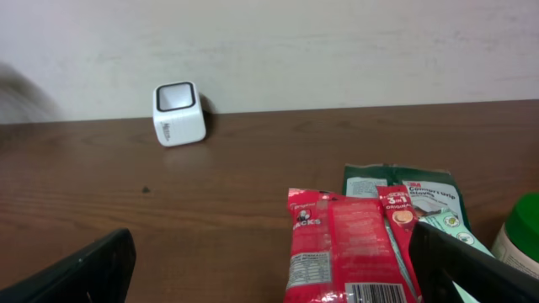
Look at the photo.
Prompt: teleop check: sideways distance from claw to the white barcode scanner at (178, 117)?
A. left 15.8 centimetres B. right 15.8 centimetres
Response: A

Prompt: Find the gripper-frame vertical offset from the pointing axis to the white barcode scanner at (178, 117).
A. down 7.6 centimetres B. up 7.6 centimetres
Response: A

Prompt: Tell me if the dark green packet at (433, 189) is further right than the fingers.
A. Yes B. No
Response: A

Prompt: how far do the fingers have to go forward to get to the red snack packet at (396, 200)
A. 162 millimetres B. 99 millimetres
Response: A

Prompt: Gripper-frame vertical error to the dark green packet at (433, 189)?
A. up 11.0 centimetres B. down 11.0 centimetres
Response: B

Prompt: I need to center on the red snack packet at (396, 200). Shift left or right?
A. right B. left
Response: A

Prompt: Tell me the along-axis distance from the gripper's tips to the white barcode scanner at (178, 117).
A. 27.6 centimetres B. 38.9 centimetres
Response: B

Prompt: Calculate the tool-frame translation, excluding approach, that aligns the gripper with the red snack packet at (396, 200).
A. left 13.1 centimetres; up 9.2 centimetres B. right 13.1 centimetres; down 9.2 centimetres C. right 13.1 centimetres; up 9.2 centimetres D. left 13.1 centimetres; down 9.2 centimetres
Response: B

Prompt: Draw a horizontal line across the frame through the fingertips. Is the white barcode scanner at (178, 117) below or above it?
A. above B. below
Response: A

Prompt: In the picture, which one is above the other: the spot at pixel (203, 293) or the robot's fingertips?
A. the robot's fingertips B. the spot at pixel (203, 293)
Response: A

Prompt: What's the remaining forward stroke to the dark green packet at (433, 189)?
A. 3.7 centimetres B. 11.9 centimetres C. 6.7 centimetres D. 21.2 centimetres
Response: D

